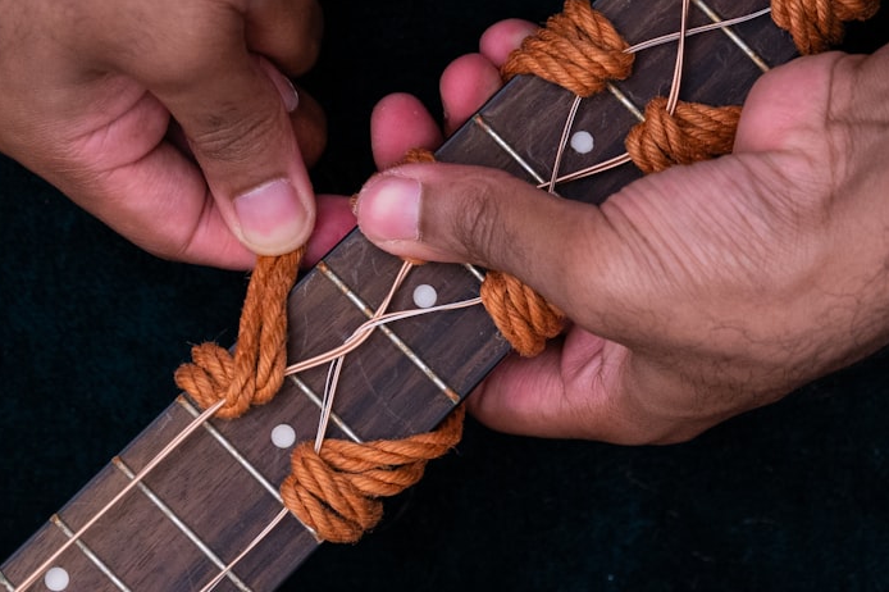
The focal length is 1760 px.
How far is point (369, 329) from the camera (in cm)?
41.4
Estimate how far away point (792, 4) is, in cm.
40.8
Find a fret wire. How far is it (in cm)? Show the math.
Position in the image: (391, 336)
Edge pixels: (319, 262), (457, 402)
Size in pixels = √((457 − 319)² + (402 − 262)²) = 197 px
True size ≈ 4.6 cm
Depth = focal length × true size ÷ size in pixels = 1760 × 4.6 ÷ 197 = 41.1 cm
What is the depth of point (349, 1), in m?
0.490
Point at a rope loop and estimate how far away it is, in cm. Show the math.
Position in the image: (359, 478)
Edge pixels: (288, 509), (463, 424)
Size in pixels = √((463 − 288)² + (509 − 424)²) = 195 px
True size ≈ 4.5 cm
Depth = focal length × true size ÷ size in pixels = 1760 × 4.5 ÷ 195 = 40.6 cm
